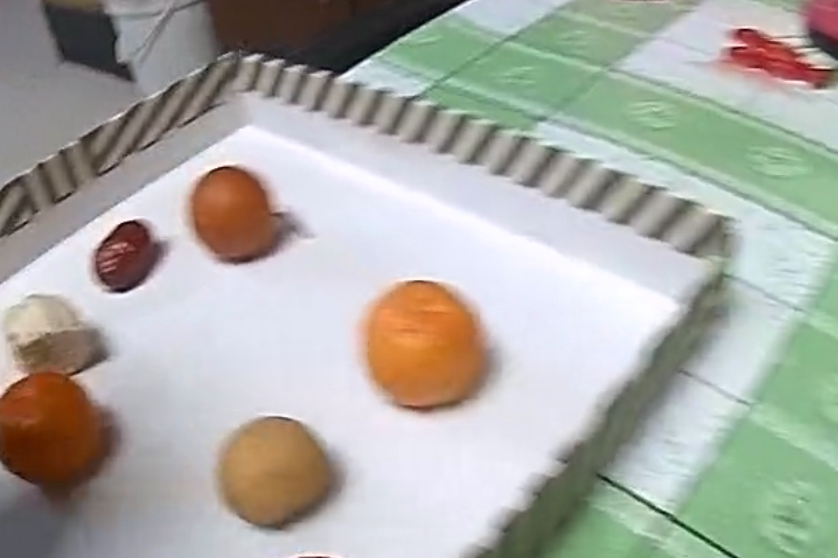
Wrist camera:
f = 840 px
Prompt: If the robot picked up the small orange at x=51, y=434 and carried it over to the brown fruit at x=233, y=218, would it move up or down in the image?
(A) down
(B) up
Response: (B) up

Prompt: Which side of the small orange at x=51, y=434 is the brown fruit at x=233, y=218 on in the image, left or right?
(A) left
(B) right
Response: (B) right

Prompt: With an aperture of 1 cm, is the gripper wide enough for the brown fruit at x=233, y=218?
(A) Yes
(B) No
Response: (B) No

